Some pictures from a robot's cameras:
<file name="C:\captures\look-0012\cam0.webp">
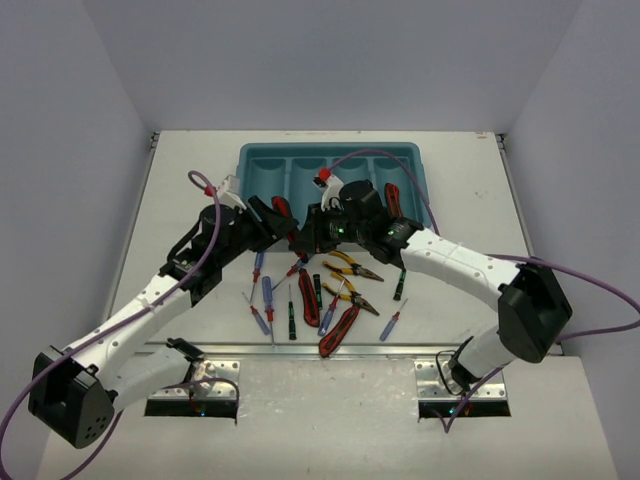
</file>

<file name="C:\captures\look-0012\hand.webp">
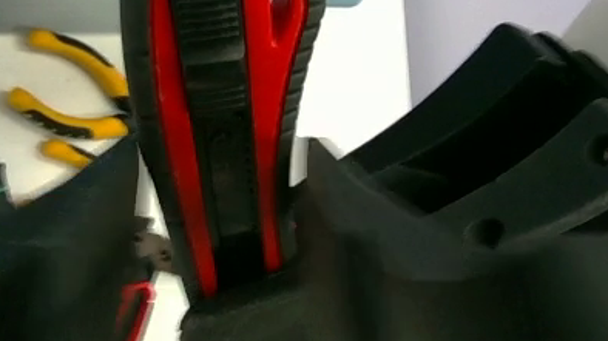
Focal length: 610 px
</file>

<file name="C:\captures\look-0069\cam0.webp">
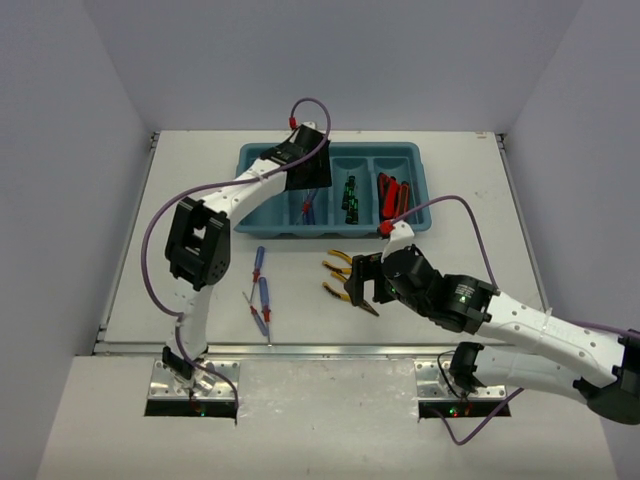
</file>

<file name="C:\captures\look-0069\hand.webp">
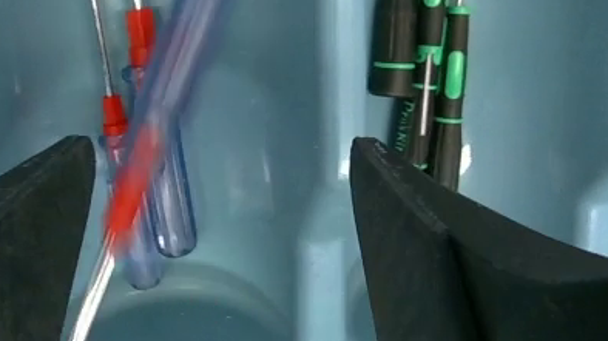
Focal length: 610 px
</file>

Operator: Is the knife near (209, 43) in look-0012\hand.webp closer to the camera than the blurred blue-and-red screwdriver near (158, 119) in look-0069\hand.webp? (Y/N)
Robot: Y
